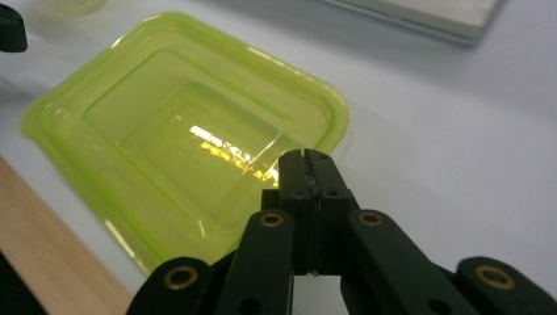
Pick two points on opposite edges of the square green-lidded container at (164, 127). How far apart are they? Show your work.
Physical span ≈ 16.2 cm
Edges: (93, 209), (271, 56)
Apparent span = √((271 − 93)² + (209 − 56)²) = 235 px
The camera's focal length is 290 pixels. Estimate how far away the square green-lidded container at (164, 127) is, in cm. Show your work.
Distance from the camera = focal length × physical span / apparent span = 290 × 16.2 / 235 = 20.0 cm
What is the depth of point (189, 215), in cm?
17.0
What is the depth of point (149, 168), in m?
0.189
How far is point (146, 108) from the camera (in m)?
0.212
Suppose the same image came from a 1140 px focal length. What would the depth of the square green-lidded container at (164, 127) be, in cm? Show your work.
Distance from the camera = focal length × physical span / apparent span = 1140 × 16.2 / 235 = 78.6 cm
